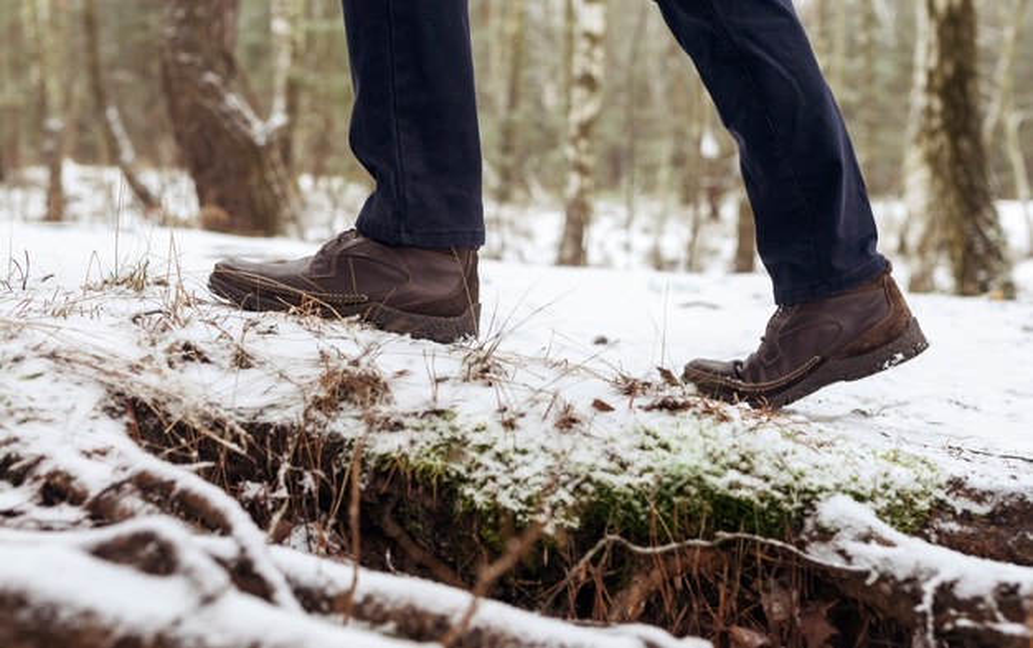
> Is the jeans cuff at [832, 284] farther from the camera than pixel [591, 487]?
yes
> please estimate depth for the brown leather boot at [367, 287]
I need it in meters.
The brown leather boot at [367, 287] sits about 1.239 meters away.
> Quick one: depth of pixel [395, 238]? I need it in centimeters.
Its depth is about 122.8 centimeters.
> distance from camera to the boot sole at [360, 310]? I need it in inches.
I'd estimate 49.1 inches.
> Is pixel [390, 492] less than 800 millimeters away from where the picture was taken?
no
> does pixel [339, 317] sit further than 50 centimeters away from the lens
yes
